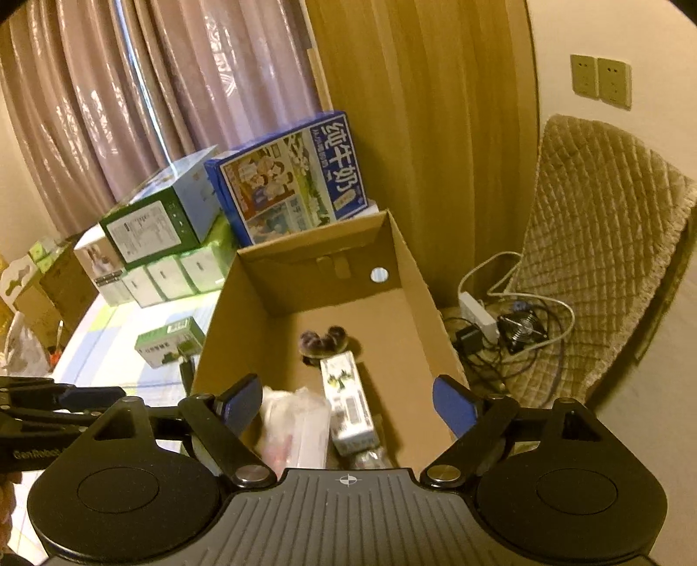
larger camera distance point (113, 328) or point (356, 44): point (113, 328)
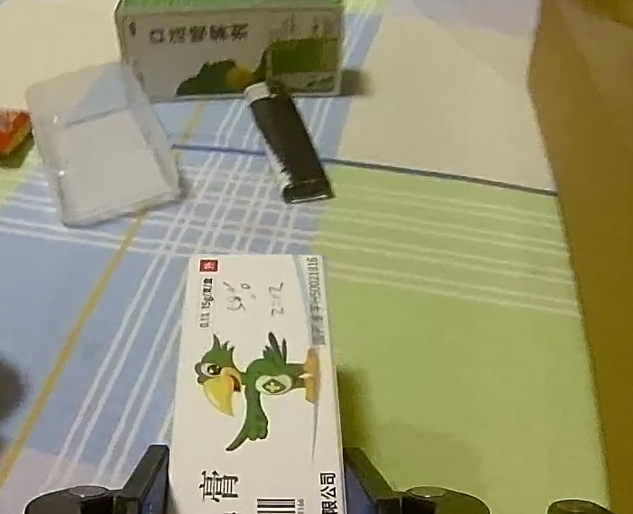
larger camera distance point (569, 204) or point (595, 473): point (569, 204)
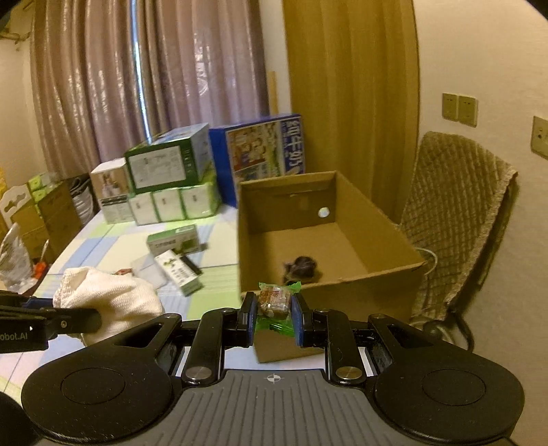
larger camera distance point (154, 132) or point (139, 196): point (154, 132)
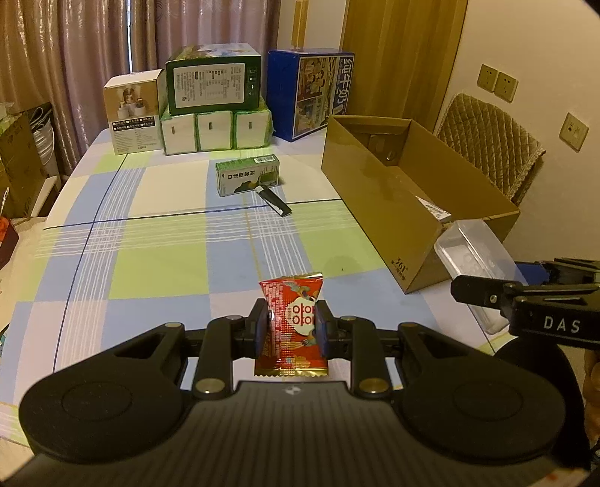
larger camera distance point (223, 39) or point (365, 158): point (223, 39)
